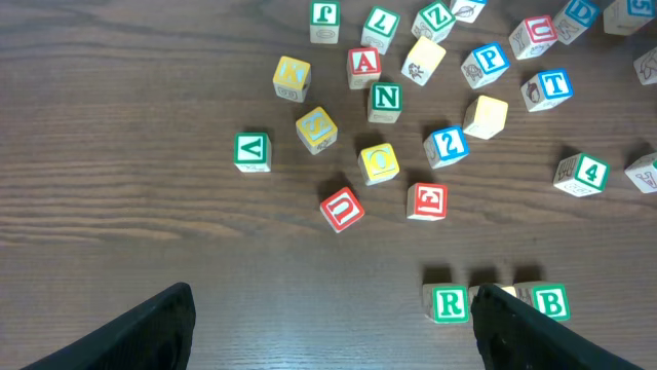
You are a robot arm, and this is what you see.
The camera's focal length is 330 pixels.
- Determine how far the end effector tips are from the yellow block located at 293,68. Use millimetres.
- 276 millimetres
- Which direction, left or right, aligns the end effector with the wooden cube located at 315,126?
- left
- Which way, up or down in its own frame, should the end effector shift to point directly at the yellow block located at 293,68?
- up
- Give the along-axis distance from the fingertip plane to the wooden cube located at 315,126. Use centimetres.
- 23.6 centimetres
